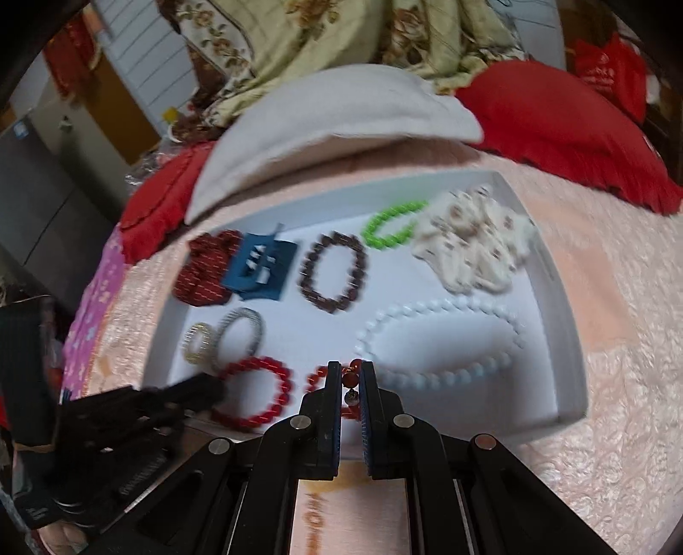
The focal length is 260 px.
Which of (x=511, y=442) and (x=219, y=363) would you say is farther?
(x=219, y=363)

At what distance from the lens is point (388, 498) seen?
12.1 cm

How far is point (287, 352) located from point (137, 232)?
415 millimetres

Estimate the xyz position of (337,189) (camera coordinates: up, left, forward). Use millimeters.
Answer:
(105, 6, 228)

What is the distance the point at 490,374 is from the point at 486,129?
29.8 centimetres

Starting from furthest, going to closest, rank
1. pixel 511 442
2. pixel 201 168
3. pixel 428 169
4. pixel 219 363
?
1. pixel 201 168
2. pixel 428 169
3. pixel 219 363
4. pixel 511 442

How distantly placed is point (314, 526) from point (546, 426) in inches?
6.09

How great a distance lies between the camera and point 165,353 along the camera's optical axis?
8.82 inches

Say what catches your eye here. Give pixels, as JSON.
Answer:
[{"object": "dark red bracelet", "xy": [256, 393]}]

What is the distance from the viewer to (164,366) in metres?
0.218

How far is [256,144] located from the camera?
278 millimetres

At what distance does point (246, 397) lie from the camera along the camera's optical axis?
0.183 meters

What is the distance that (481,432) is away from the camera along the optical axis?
0.407 ft

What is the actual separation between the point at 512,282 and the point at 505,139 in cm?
20.8

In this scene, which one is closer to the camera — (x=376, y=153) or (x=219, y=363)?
(x=219, y=363)

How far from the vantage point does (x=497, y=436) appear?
11.9cm

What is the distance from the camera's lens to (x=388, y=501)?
12.0 cm

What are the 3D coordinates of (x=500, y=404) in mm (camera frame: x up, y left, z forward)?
(-60, -92, 128)
